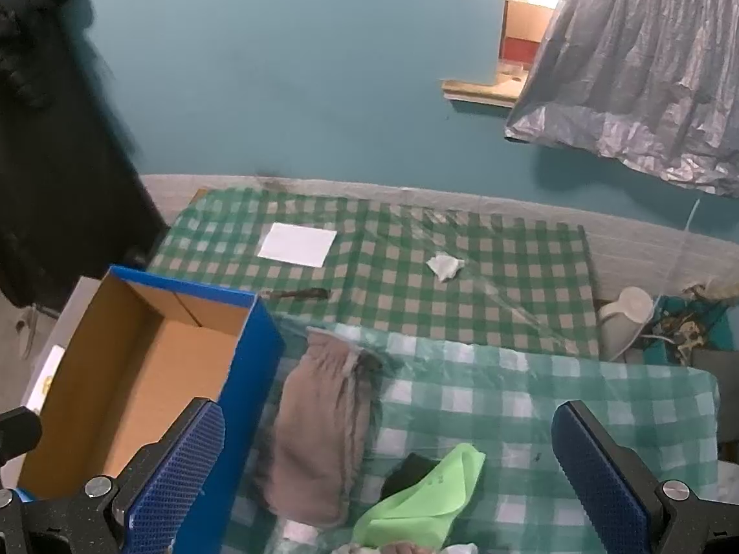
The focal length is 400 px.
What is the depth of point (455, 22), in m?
0.629
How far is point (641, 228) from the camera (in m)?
0.939
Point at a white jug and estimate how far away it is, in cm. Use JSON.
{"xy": [624, 314], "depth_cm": 97.5}
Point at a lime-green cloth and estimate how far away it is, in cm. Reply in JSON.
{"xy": [430, 498], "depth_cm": 32.5}
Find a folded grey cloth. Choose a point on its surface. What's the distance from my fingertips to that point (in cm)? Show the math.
Where the fingertips would meet: pixel (390, 402), depth ≈ 12.9 cm
Folded grey cloth: pixel (317, 437), depth ≈ 37.3 cm
Forward = object depth - fingertip depth = 37.3 - 12.9 = 24.4 cm
Right of the fingertips ≈ -7.0 cm
Down from the fingertips ≈ 10.7 cm
Total distance = sqrt(forward^2 + right^2 + down^2) = sqrt(24.4^2 + (-7.0)^2 + 10.7^2) = 27.5 cm
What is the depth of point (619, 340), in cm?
102.6
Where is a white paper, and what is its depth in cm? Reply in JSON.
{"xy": [297, 244], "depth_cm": 101.4}
